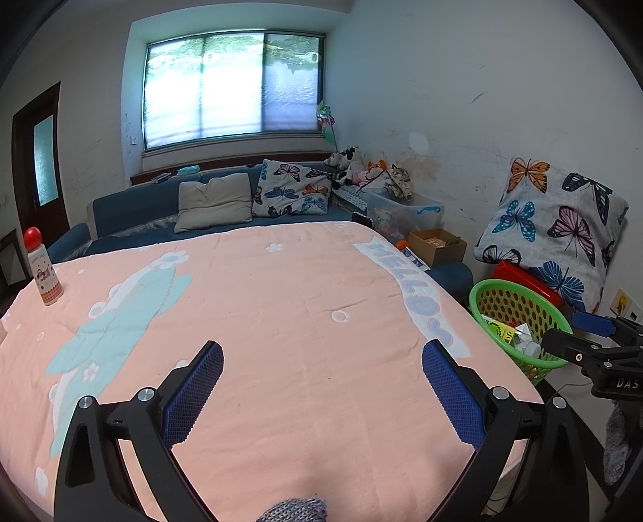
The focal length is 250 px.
What's the z-distance of the pink blanket-covered table at (x=281, y=305) from the camera?
A: 1.3 feet
B: 2.5 feet
A: 1.3 feet
The surface at (x=301, y=146) and the surface at (x=436, y=274): which one is nearer to the camera?
A: the surface at (x=436, y=274)
B: the surface at (x=301, y=146)
A: the surface at (x=436, y=274)
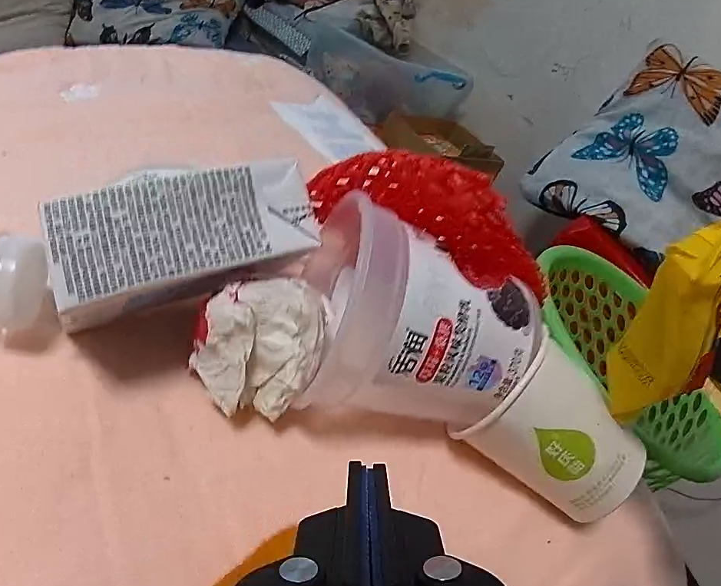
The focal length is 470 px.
What's the z-distance of the surface at (x=581, y=304) from the camera?
A: 0.6 feet
B: 1.6 feet
C: 1.0 feet
D: 2.7 feet
B: 1.6 feet
The surface at (x=499, y=517) and the surface at (x=121, y=236): which one is nearer to the camera?
A: the surface at (x=499, y=517)
B: the surface at (x=121, y=236)
B: the surface at (x=121, y=236)
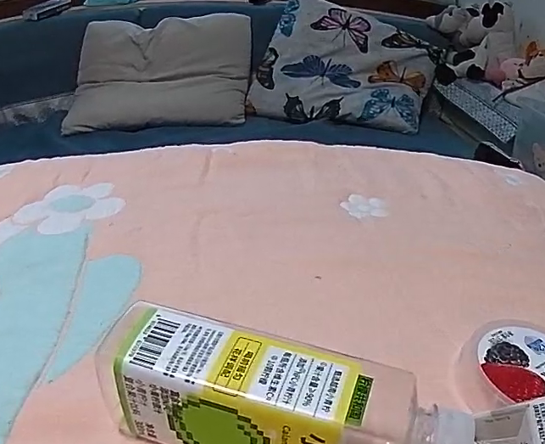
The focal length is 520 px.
What's the z-distance of the round yogurt cup at (x=524, y=361) from the camera?
A: 0.4 feet
B: 0.1 feet
C: 0.9 feet
D: 0.2 feet
C: 0.9 feet
The yellow-green label at (x=261, y=412) and the surface at (x=526, y=242): which one is nearer to the camera?
A: the yellow-green label at (x=261, y=412)
B: the surface at (x=526, y=242)
A: the yellow-green label at (x=261, y=412)
